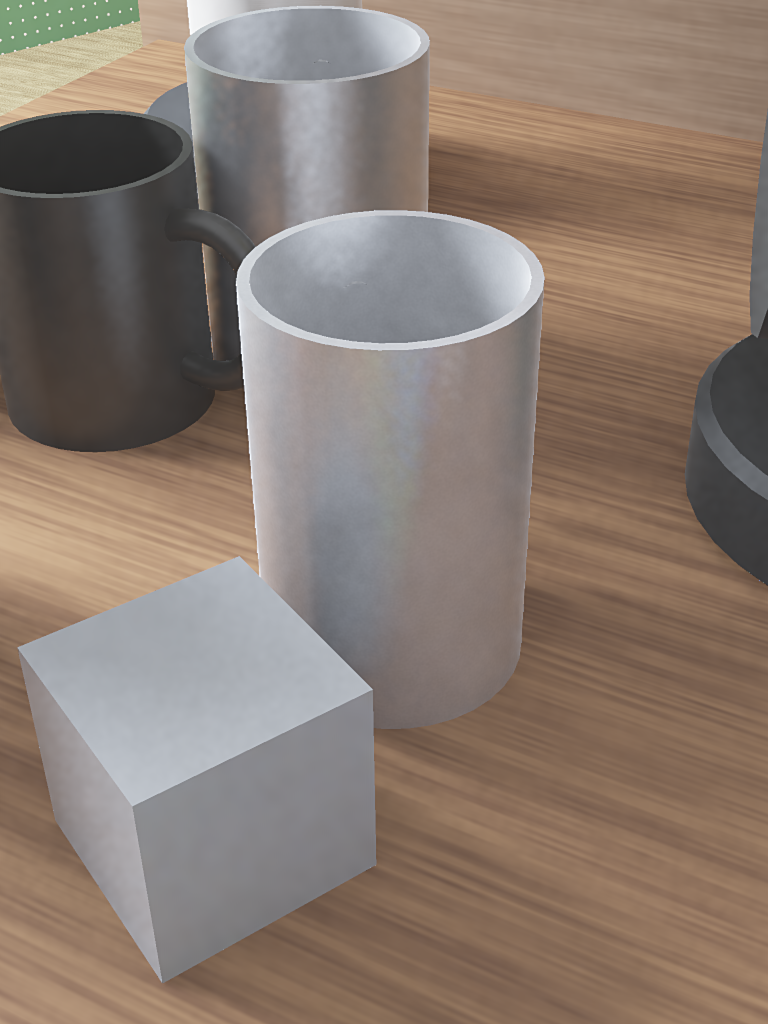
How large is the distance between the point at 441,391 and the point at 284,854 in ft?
0.349

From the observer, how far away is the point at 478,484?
32.3 cm

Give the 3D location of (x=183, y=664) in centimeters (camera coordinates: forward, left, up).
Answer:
(29.9, 4.3, -3.3)

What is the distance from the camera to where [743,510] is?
399 mm

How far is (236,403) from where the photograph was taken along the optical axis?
49.1 cm

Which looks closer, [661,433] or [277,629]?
[277,629]

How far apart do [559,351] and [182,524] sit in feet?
0.545

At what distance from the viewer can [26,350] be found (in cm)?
45.0

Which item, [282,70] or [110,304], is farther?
[282,70]

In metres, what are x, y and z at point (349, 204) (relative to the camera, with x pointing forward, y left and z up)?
(0.449, 0.011, 0.099)

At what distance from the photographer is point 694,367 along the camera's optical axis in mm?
508

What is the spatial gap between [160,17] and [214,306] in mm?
392

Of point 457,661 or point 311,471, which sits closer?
point 311,471

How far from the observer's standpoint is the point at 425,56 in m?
0.448

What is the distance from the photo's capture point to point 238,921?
12.01 inches

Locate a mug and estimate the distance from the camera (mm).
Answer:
[106, 281], 432 mm

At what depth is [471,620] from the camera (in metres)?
0.347

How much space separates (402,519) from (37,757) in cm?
11.5
